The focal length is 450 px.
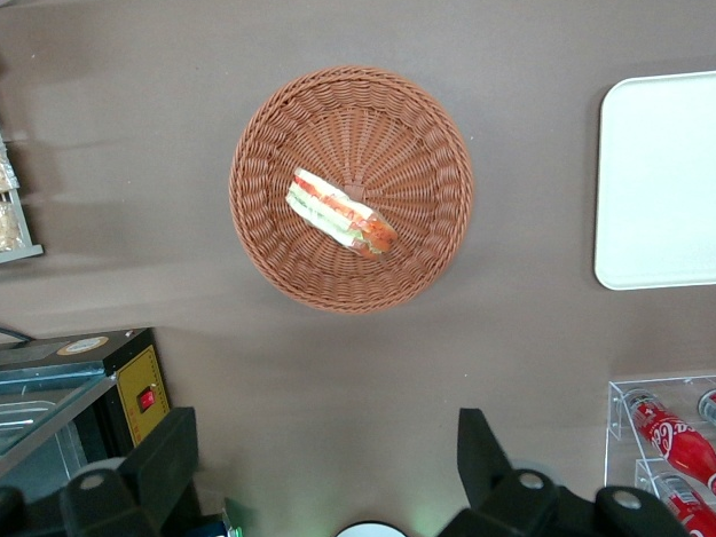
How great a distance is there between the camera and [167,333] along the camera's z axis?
64.7 centimetres

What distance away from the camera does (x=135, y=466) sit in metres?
0.114

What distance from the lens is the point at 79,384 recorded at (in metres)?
0.534

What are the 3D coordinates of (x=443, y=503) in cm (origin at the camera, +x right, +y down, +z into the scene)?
(13.4, 36.7, 68.6)

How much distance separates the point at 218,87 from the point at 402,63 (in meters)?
0.235

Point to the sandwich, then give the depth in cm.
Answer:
(338, 212), 48.3 cm

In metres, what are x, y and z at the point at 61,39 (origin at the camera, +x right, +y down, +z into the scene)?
(-0.374, -0.289, 0.566)

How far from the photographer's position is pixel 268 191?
577 mm

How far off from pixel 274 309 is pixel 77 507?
536 millimetres

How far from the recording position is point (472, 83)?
547 millimetres

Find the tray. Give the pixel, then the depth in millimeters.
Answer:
(670, 186), 557 millimeters

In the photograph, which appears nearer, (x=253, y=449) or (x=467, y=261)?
(x=467, y=261)

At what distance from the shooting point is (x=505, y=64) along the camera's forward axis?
54.0 cm

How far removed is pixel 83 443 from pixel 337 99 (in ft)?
1.718

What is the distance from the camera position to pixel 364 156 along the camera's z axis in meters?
0.563

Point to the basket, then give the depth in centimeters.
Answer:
[281,255], 58.3 centimeters

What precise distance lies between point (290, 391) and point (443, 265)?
29.9cm

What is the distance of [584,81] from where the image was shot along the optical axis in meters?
0.539

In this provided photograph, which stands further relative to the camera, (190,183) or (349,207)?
(190,183)

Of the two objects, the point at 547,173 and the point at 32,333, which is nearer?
the point at 547,173
